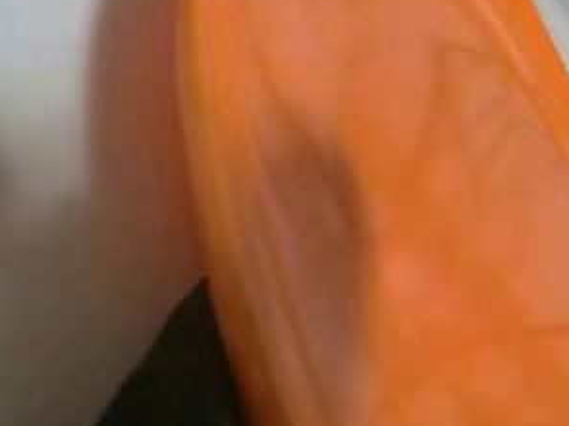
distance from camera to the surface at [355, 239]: 14 cm
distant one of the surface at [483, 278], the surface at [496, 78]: The surface at [496, 78]
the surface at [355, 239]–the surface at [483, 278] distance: 5 cm
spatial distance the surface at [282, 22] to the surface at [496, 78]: 10 cm
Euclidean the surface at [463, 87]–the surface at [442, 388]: 9 cm
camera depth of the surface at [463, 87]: 21 cm
